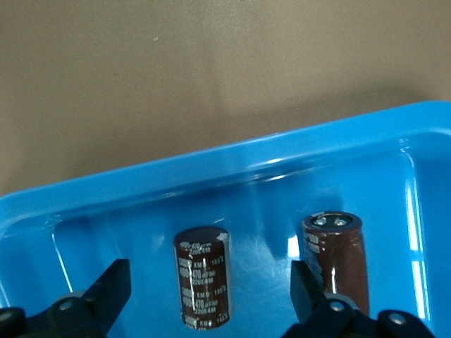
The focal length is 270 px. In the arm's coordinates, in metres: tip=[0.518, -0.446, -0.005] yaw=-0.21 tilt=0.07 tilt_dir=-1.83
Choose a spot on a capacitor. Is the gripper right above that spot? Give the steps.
Capacitor: pixel (203, 275)
Spot straight below the gripper: (210, 275)
Offset right in the image: about -0.001 m
Offset up in the image: about 0.015 m
Image right, in the arm's axes = (cos(yaw), sin(yaw)) = (cos(-0.21), sin(-0.21)) = (0.978, -0.208)
Image up, in the arm's axes = (-sin(yaw), cos(yaw)) = (0.208, 0.978)
Move = offset right * image right + offset up * image up = -0.001 * (0.978, -0.208) + 0.015 * (0.208, 0.978) = (0.002, 0.015) m
Goal = tip + move = (0.518, -0.446) + (0.002, 0.015) = (0.520, -0.431) m
Distance to move = sqrt(0.002^2 + 0.015^2) = 0.015 m
Lined up (within 0.02 m)? 0.015 < 0.02, so yes
